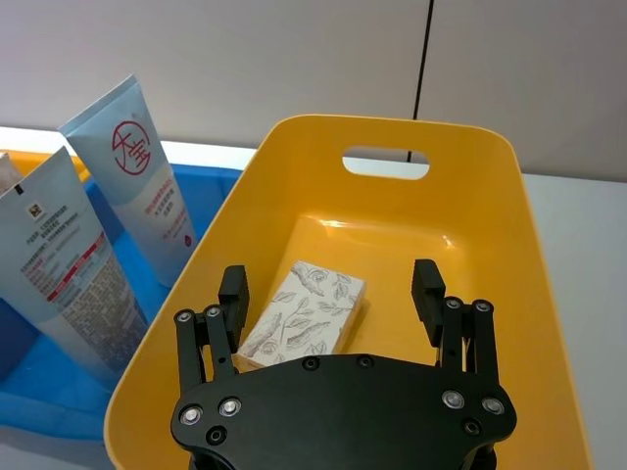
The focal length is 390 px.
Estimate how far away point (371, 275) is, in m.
0.360
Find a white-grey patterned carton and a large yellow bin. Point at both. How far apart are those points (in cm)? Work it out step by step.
White-grey patterned carton: pixel (308, 317), depth ~ 29.6 cm
Large yellow bin: pixel (297, 206), depth ~ 39.9 cm
Difference across the image ~ 9.4 cm
Depth difference = 39.9 - 29.6 = 10.3 cm
Total distance = sqrt(difference across the image**2 + depth difference**2) = sqrt(9.4**2 + 10.3**2) = 13.9 cm
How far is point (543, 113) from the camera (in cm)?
42.4
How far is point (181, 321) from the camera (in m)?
0.150
